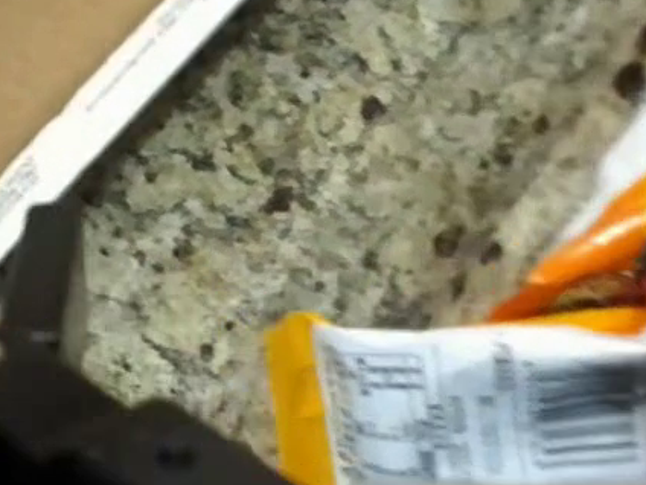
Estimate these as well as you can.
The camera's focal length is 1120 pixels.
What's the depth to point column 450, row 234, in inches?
12.7 in
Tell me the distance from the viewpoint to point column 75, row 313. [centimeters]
13.5 cm
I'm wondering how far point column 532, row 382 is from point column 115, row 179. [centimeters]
15.9 cm
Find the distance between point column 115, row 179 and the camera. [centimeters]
33.7 cm
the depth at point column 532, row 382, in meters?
0.226 m
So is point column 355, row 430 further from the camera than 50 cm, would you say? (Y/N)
N
